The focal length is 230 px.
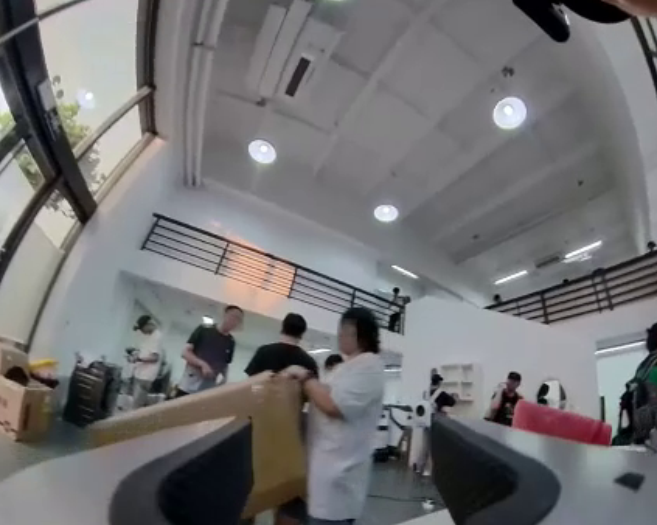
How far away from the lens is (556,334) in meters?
2.549

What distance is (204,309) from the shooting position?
4.044 m

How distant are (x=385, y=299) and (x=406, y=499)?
4.295 metres

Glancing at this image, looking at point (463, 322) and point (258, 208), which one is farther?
point (258, 208)

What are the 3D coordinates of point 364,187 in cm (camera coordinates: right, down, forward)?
(80.8, -176.5, 543.3)

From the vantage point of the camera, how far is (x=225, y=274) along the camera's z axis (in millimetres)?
4070

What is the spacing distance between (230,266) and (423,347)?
4133mm

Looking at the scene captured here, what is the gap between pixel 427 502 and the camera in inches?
62.89

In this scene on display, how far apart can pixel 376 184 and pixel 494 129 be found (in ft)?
8.795

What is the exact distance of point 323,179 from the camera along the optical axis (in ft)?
17.807

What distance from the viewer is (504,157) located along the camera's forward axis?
13.199 feet

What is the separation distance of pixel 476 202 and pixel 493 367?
380.7cm

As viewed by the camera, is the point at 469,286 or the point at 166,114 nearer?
the point at 166,114

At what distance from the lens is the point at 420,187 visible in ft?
16.975

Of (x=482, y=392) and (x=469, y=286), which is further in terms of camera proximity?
(x=469, y=286)

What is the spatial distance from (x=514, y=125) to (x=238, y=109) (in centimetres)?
458.5

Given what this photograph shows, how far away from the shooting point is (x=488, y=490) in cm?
3.5

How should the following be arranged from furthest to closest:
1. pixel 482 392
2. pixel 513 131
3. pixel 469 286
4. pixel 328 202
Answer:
1. pixel 469 286
2. pixel 328 202
3. pixel 513 131
4. pixel 482 392

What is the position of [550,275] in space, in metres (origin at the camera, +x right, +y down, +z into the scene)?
(5.600, 0.100, 4.573)

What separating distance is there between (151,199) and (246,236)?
1815 mm

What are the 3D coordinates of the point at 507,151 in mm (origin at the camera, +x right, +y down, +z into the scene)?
(3488, -2384, 3904)

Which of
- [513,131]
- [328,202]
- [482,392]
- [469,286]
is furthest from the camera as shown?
[469,286]

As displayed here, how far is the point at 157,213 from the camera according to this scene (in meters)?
3.821
